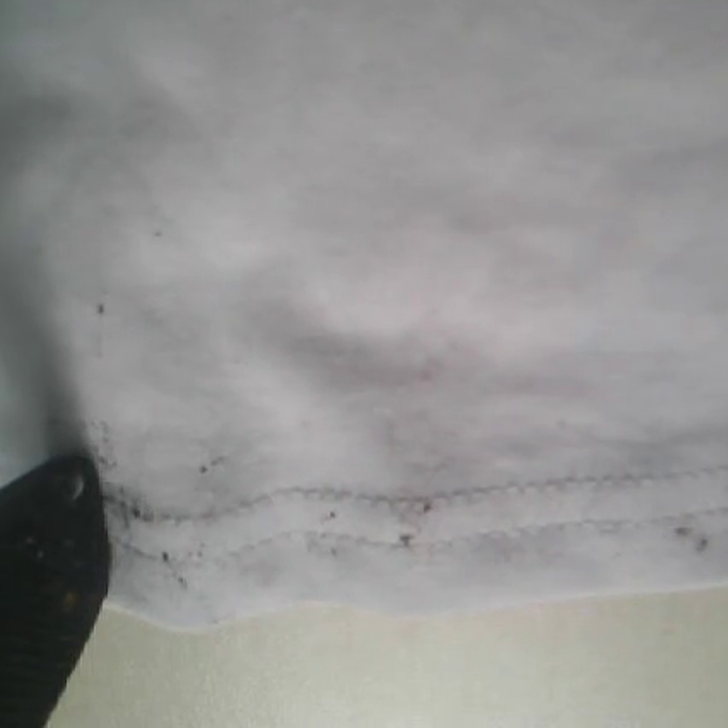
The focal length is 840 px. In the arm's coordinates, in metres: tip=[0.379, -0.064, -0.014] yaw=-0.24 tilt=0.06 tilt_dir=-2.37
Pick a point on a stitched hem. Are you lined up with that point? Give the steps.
Stitched hem: at (438, 532)
Where the gripper would land: (446, 511)
Error right in the picture ≈ -0.001 m
Error up in the picture ≈ -0.003 m
Picture right, in the arm's axes = (cos(yaw), sin(yaw)) = (cos(-0.24), sin(-0.24)) = (0.971, -0.238)
Picture up, in the arm's axes = (-sin(yaw), cos(yaw)) = (0.238, 0.971)
Move = error right × picture right + error up × picture up = -0.001 × (0.971, -0.238) + (-0.003) × (0.238, 0.971) = (-0.002, -0.003) m
Goal = tip + move = (0.379, -0.064) + (-0.002, -0.003) = (0.377, -0.067) m
Distance to move = √((-0.002)² + (-0.003)²) = 0.004 m
Lined up (within 0.02 m)? 0.004 < 0.02, so yes
